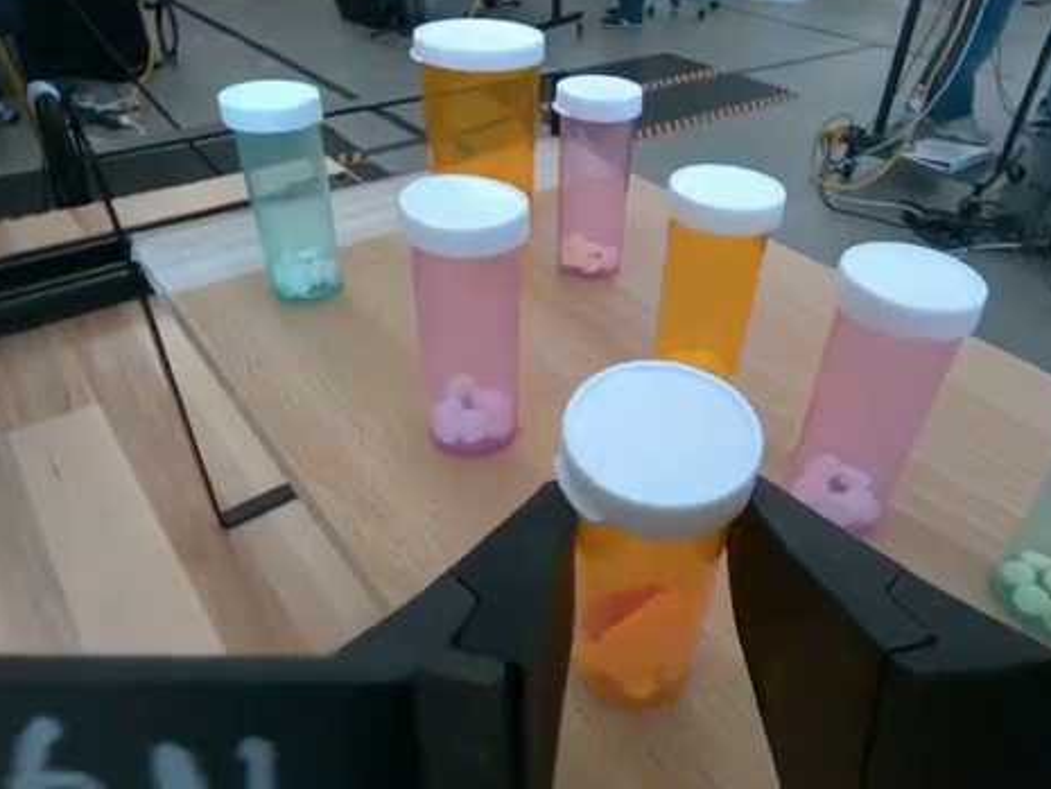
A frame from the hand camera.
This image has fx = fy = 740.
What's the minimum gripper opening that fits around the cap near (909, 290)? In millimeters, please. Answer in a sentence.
Side to side, the width of the cap near (909, 290) is about 17 mm.

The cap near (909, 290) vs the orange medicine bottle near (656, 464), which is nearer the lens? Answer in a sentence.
When the cap near (909, 290) and the orange medicine bottle near (656, 464) are compared by distance to the camera, the closer is the orange medicine bottle.

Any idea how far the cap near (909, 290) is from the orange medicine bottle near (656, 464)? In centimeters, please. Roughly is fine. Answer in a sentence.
The Euclidean distance from the cap near (909, 290) to the orange medicine bottle near (656, 464) measures 7 cm.

